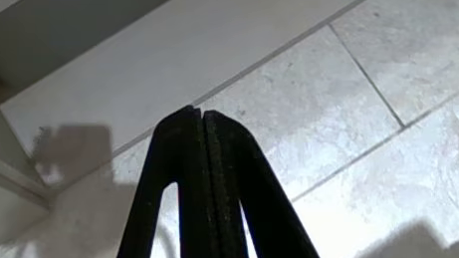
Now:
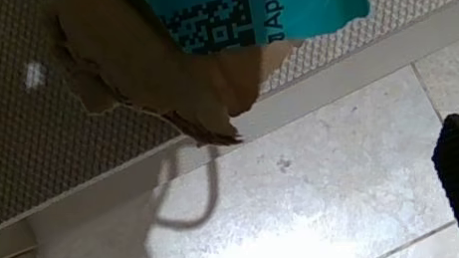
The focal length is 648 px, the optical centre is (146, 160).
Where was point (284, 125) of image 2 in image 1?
[235, 81]
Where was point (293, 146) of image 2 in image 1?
[245, 99]
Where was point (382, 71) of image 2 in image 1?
[307, 31]
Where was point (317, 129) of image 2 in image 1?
[262, 84]
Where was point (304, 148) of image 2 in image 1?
[254, 100]
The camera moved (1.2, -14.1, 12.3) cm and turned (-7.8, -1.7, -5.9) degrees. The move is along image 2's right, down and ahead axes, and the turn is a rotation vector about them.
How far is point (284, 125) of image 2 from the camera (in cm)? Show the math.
Match in image 1: (235, 81)
Lens distortion: small
With the camera's turn undone = (235, 81) rotated by (7.8, 1.7, 5.9) degrees = (270, 0)
Disparity in y = 0 - 125 = -125 px
Pixels from centre = 0 - 160 = -160 px
Depth = (focal length * move down - pixels from centre * move ahead) / disparity = (648 * (-14.1) - (-160) * 12.3) / (-125) = (-9136.8 - (-1968)) / (-125) = -7168.8 / (-125) = 57.4 cm
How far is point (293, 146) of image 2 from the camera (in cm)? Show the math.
Match in image 1: (245, 99)
Lens distortion: small
With the camera's turn undone = (245, 99) rotated by (7.8, 1.7, 5.9) degrees = (278, 20)
Disparity in y = 20 - 146 = -126 px
Pixels from centre = 20 - 160 = -140 px
Depth = (focal length * move down - pixels from centre * move ahead) / disparity = (648 * (-14.1) - (-140) * 12.3) / (-126) = (-9136.8 - (-1722)) / (-126) = -7414.8 / (-126) = 58.8 cm
